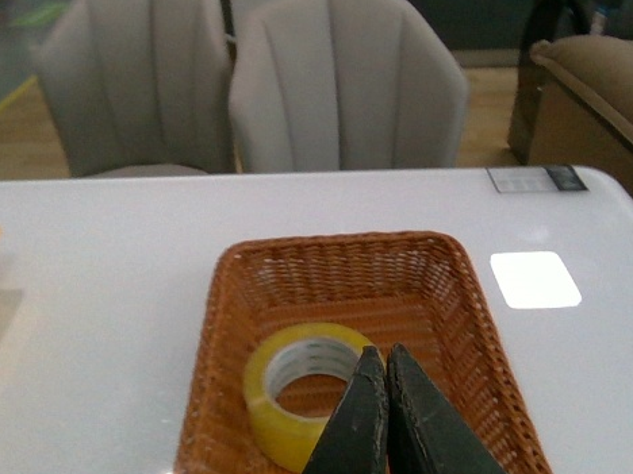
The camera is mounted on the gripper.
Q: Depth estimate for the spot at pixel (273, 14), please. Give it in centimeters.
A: 103.7 centimeters
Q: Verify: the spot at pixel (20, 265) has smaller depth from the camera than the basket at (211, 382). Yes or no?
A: No
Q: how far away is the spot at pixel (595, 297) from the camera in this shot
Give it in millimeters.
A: 580 millimeters
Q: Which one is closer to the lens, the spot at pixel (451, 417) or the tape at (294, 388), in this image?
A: The spot at pixel (451, 417)
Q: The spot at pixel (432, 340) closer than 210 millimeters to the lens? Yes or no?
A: No
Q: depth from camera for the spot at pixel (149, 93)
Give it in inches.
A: 54.3 inches
